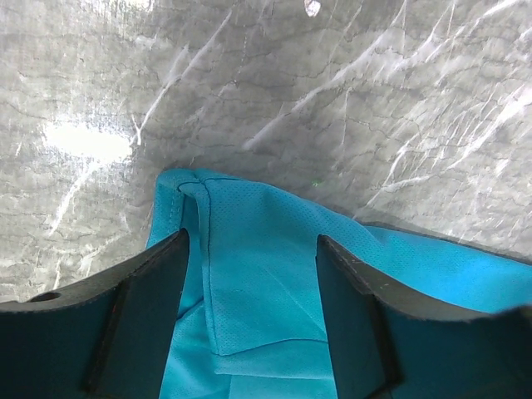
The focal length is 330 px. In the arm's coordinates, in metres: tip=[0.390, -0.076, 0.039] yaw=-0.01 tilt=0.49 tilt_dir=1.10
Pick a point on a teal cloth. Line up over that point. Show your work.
Teal cloth: pixel (250, 337)
Where the gripper would land: (248, 231)
Error right in the picture ≈ 0.001 m
Error up in the picture ≈ -0.072 m
Picture right, in the arm's axes = (cos(yaw), sin(yaw)) = (cos(-0.01), sin(-0.01)) = (1.000, -0.010)
Picture up, in the arm's axes = (-sin(yaw), cos(yaw)) = (0.010, 1.000)
Move = error right · picture right + error up · picture up = 0.001 · (1.000, -0.010) + (-0.072) · (0.010, 1.000) = (0.000, -0.072) m
Target = tip + move = (0.390, -0.076) + (0.000, -0.072) = (0.390, -0.148) m
Distance to move = √(0.000² + (-0.072)²) = 0.072 m
Lined up already (within 0.02 m)? 0.072 ≥ 0.02, so no
